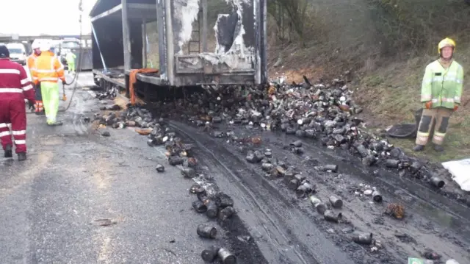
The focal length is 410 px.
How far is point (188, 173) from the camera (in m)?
5.113
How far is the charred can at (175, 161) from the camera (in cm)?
564.1
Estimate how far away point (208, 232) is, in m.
3.508
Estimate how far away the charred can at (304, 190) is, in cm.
450.8
